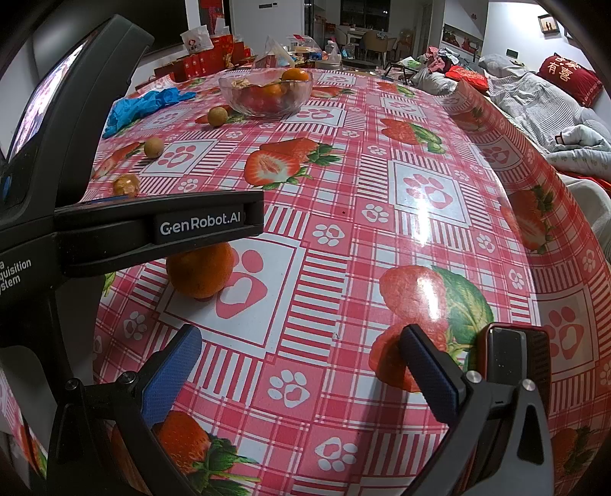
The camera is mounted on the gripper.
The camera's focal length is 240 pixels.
<question>Looking at this photo, what's the depth of the point at (248,316) (cm)?</question>
<answer>11.8 centimeters</answer>
<question>When you look at this photo, can you tell me which of the two, the point at (310,190) or the point at (157,139), is positioned farther away from the camera that took it?</question>
<answer>the point at (157,139)</answer>
<question>Does the point at (195,241) or the point at (359,281) sit farther from the camera?</question>
<answer>the point at (359,281)</answer>
